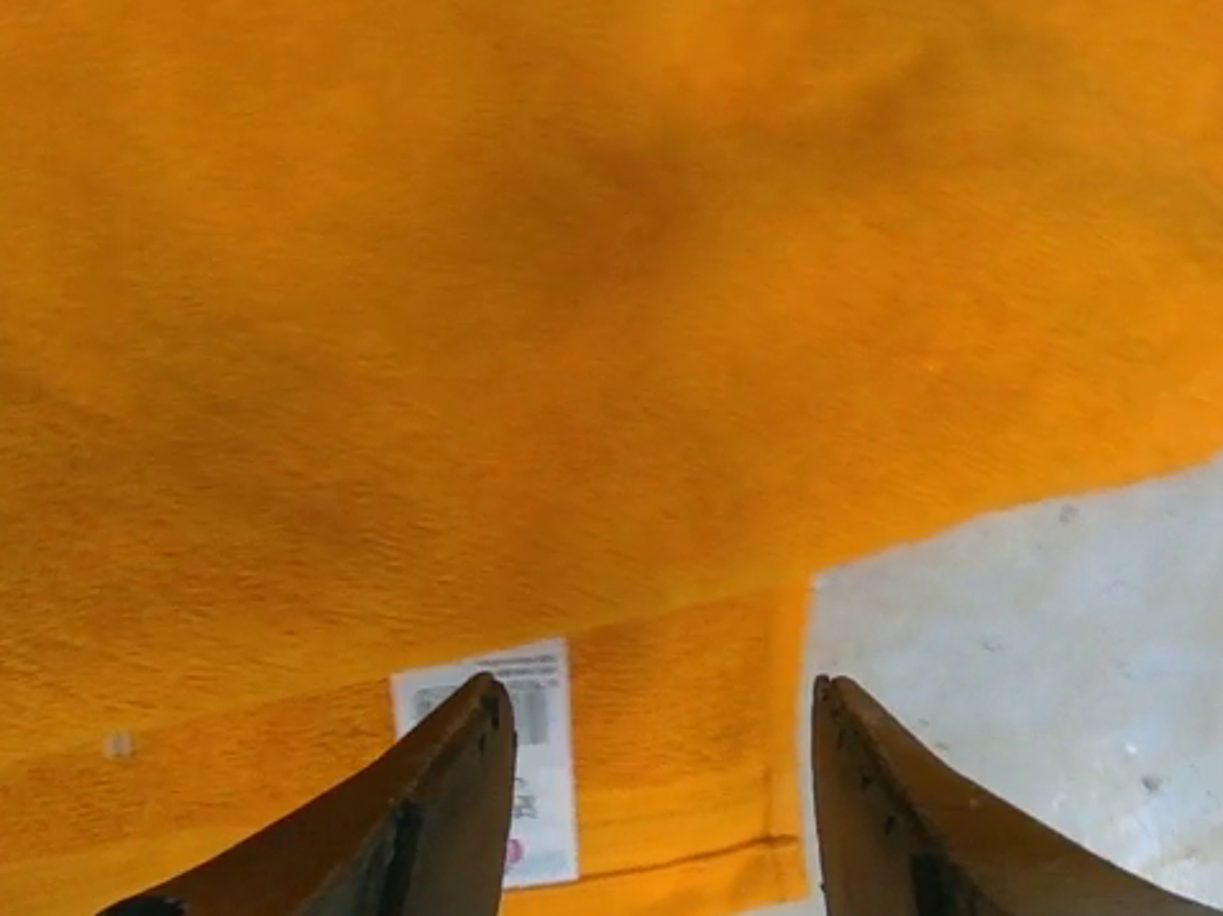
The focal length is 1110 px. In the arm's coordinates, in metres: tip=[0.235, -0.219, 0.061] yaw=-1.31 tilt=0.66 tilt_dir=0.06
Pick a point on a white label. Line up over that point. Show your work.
White label: pixel (533, 679)
Going straight down, the gripper lands at: (622, 624)
Error right in the picture ≈ -0.014 m
Error up in the picture ≈ -0.011 m
Picture right, in the arm's axes = (cos(yaw), sin(yaw)) = (cos(-1.31), sin(-1.31)) = (0.258, -0.966)
Picture up, in the arm's axes = (-sin(yaw), cos(yaw)) = (0.966, 0.258)
Move = error right * picture right + error up * picture up = -0.014 * (0.258, -0.966) + (-0.011) * (0.966, 0.258) = (-0.014, 0.011) m
Target = tip + move = (0.235, -0.219) + (-0.014, 0.011) = (0.221, -0.208) m
Length of the move = sqrt((-0.014)^2 + 0.011^2) = 0.018 m
Lined up before the move (within 0.02 m)? 0.018 < 0.02, so yes
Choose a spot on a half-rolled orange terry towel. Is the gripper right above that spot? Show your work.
Half-rolled orange terry towel: pixel (231, 331)
Going straight down, the gripper lands at: (622, 624)
Error right in the picture ≈ -0.058 m
Error up in the picture ≈ 0.049 m
Picture right, in the arm's axes = (cos(yaw), sin(yaw)) = (cos(-1.31), sin(-1.31)) = (0.258, -0.966)
Picture up, in the arm's axes = (-sin(yaw), cos(yaw)) = (0.966, 0.258)
Move = error right * picture right + error up * picture up = -0.058 * (0.258, -0.966) + 0.049 * (0.966, 0.258) = (0.032, 0.069) m
Target = tip + move = (0.235, -0.219) + (0.032, 0.069) = (0.267, -0.150) m
Length of the move = sqrt(0.032^2 + 0.069^2) = 0.076 m
Lined up (within 0.02 m)? 0.076 >= 0.02, so no
